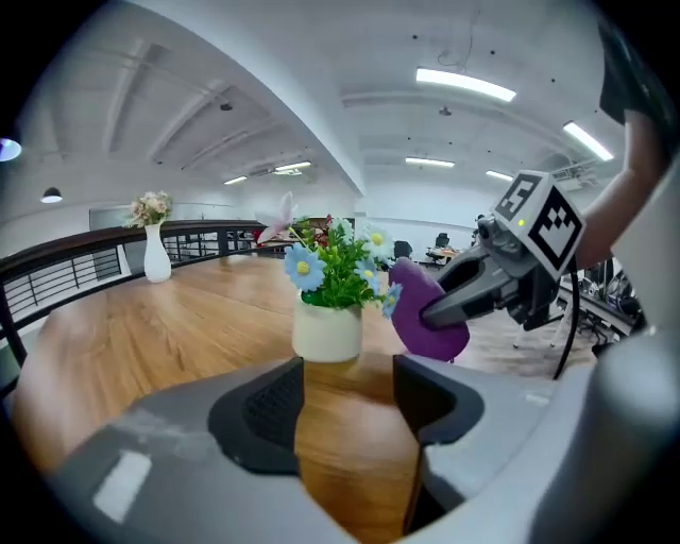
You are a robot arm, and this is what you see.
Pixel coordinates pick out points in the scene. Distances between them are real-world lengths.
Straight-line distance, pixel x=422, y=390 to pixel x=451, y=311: 10 cm.
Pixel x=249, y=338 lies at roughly 22 cm from the camera.
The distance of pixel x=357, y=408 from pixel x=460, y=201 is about 578 cm.
